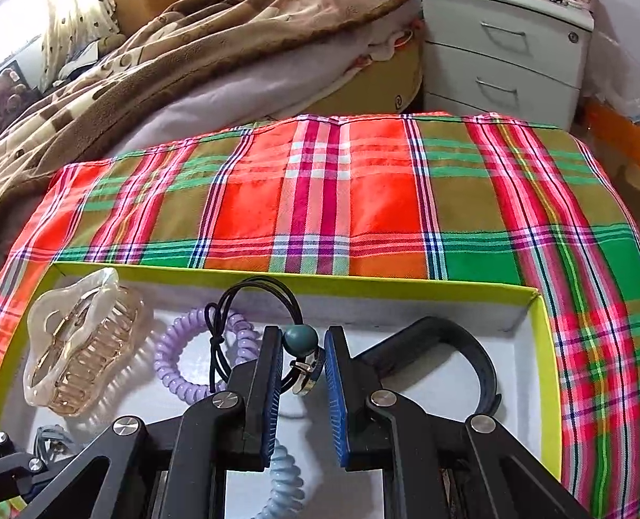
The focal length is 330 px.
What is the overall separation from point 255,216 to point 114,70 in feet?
3.24

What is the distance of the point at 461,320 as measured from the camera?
126mm

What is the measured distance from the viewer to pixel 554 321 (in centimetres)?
12.8

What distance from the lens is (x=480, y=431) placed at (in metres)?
0.07

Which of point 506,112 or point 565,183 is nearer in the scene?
point 565,183

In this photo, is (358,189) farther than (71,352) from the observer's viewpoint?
Yes

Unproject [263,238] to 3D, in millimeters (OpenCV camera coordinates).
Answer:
(-32, -12, 184)

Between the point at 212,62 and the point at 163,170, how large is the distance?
11.81 inches

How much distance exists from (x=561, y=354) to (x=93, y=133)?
0.59 meters

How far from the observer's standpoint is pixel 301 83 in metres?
0.50

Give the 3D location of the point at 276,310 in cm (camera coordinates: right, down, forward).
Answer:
(-2.0, 2.3, 14.6)

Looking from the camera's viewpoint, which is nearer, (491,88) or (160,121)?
(160,121)

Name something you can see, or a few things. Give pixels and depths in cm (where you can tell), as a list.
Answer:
- teal bead (301,340): 11.8 cm
- brown blanket (145,76): 41.3 cm
- black band (477,361)
- plaid cloth (356,197): 19.0 cm
- grey nightstand (504,45): 48.8 cm

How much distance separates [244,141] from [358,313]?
0.18 meters

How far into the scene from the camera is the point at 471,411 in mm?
114

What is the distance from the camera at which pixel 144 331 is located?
157 mm

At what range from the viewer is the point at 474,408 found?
0.11 m

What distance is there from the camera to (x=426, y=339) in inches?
4.80
